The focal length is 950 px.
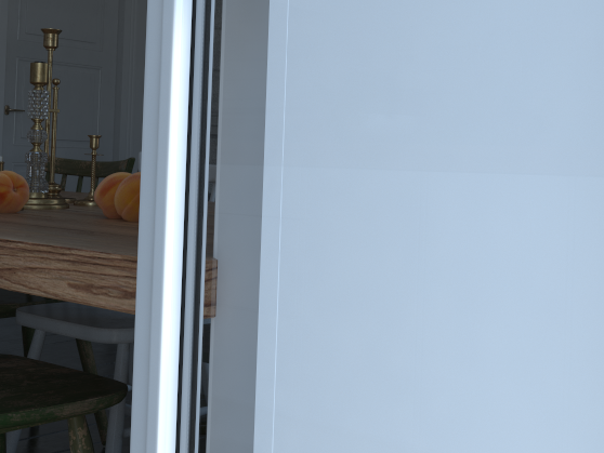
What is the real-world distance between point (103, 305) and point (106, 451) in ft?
4.03

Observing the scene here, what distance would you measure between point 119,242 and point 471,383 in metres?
15.6

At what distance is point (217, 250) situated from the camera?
1560 cm

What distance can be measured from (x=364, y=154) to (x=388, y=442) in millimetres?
4819

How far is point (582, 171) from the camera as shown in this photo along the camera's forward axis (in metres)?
16.4

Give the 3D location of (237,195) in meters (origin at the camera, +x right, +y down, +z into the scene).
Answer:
(-1.04, -0.52, 15.78)

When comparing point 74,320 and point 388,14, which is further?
point 388,14

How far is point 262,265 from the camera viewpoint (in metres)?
15.9

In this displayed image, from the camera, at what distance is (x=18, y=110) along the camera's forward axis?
6573 millimetres

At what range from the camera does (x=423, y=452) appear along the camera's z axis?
15966 mm

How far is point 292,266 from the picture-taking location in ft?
52.7

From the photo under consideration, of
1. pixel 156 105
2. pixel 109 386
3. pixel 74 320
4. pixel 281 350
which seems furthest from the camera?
pixel 281 350

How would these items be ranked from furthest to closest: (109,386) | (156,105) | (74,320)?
(74,320) → (109,386) → (156,105)

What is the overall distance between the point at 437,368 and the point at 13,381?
15017 millimetres

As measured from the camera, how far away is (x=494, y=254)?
16.5 meters

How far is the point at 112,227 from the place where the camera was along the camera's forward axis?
151 centimetres

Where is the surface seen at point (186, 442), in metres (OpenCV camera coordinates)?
(-0.88, 1.66, 7.67)

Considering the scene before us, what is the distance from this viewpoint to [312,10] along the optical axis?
52.1ft

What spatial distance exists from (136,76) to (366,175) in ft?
31.0

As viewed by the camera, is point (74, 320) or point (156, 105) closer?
point (156, 105)

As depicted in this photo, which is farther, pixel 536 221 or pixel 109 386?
pixel 536 221

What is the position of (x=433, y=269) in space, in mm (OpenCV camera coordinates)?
(2279, 747, 16482)

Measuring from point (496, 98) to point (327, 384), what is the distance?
5.68 m
